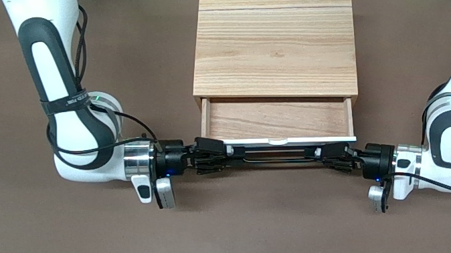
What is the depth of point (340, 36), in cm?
95.9
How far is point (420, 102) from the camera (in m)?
1.14
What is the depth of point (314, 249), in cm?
102.2
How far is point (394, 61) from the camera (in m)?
1.18
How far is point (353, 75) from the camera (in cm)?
93.2
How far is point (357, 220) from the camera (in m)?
1.04
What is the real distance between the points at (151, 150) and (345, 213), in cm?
48.1
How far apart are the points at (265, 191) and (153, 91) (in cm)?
40.0
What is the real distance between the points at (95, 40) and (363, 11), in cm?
74.8
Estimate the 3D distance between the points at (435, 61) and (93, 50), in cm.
93.1
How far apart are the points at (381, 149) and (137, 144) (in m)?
0.48
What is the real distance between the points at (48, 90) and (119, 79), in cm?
48.4
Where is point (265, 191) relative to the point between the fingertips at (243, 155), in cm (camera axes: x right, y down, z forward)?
4.4, 9.5, 14.4
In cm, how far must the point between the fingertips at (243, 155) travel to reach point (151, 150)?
18.9
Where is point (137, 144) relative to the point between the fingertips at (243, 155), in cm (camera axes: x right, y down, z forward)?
-20.4, -2.6, -6.8
